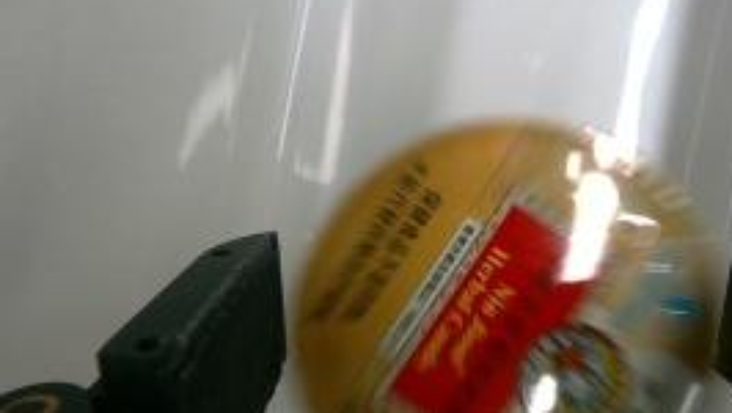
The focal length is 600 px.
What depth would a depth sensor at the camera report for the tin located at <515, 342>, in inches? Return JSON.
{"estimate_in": 4.0}

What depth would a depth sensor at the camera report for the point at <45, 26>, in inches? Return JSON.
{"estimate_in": 8.6}

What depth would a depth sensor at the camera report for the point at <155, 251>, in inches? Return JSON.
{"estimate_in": 8.3}

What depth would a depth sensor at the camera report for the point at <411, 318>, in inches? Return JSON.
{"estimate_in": 4.1}

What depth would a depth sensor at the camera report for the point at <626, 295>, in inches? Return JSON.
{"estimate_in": 3.2}

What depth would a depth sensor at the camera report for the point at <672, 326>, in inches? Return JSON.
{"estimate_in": 3.2}

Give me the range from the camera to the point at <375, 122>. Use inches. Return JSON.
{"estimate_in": 8.0}

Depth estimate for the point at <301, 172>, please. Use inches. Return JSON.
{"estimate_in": 8.1}

